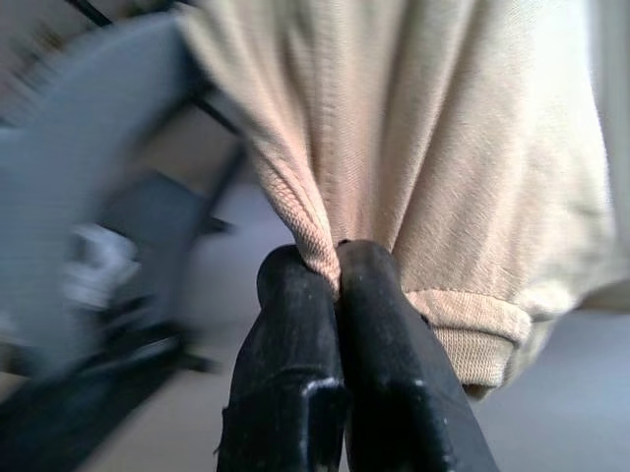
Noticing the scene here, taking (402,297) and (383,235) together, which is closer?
(402,297)

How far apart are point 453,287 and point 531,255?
0.025 m

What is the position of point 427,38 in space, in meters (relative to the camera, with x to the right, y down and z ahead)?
(0.030, -0.051, 0.105)

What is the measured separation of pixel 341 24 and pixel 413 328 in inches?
2.96

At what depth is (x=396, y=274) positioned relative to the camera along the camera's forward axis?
80 mm

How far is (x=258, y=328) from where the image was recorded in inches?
2.59

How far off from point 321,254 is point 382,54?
0.198 feet

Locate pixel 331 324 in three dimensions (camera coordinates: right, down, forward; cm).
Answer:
(0.3, 1.5, 6.4)

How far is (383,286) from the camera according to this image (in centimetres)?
7.2

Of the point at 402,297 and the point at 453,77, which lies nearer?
the point at 402,297

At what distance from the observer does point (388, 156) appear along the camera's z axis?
4.17 inches

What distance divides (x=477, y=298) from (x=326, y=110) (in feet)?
0.200

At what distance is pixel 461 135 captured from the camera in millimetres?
106

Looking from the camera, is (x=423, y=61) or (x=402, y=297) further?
(x=423, y=61)

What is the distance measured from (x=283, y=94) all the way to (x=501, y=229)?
0.219ft

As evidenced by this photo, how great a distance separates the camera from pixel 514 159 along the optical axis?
4.22 inches

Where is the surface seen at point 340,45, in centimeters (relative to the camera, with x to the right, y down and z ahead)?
(0.6, -4.5, 9.7)

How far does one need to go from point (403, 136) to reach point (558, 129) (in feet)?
0.171

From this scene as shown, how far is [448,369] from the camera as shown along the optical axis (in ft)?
0.204

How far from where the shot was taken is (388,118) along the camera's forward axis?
0.349 ft

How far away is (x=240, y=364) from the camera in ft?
0.210
